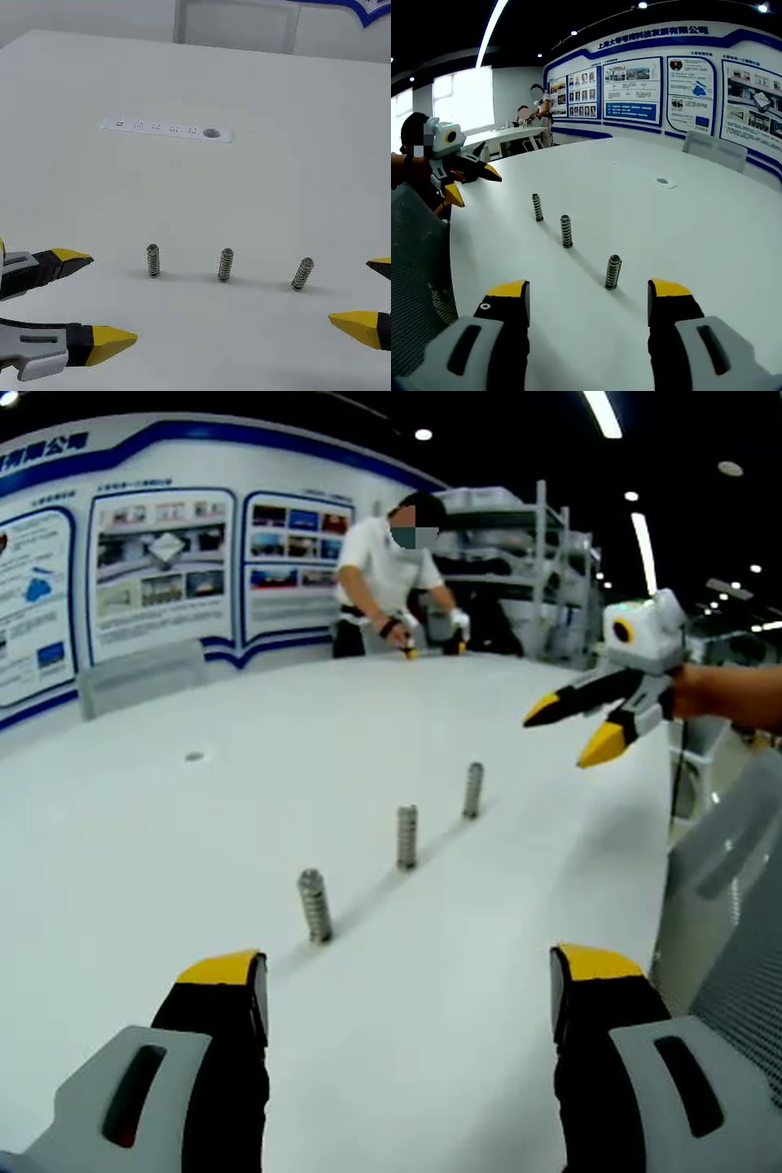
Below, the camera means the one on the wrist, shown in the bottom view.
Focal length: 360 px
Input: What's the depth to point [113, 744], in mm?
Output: 550 mm
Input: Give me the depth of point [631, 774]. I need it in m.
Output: 0.478 m
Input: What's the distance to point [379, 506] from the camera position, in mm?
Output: 2416 mm
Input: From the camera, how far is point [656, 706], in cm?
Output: 24.0 cm
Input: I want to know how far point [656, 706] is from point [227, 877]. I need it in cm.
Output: 39.7 cm
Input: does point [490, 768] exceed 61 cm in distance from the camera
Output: No
